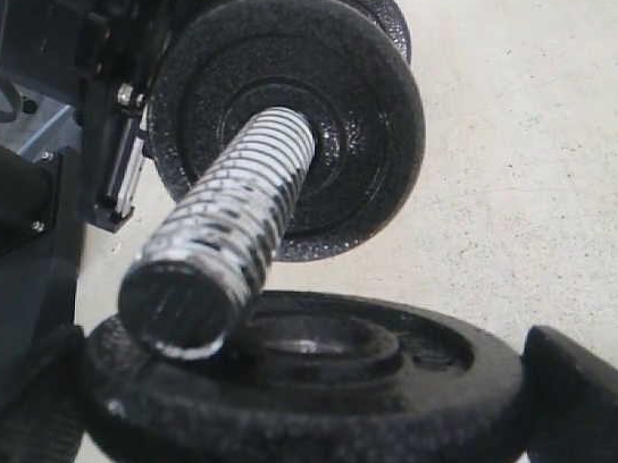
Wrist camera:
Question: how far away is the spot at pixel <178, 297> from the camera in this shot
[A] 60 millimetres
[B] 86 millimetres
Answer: B

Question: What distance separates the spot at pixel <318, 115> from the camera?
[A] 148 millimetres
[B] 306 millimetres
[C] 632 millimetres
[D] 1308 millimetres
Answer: A

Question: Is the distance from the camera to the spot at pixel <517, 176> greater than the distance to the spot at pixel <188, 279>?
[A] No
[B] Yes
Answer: B

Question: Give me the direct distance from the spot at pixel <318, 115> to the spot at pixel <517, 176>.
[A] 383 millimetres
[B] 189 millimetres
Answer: B

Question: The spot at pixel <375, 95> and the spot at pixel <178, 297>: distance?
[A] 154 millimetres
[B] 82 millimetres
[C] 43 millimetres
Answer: B

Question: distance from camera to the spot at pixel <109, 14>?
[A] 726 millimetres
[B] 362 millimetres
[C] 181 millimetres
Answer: C

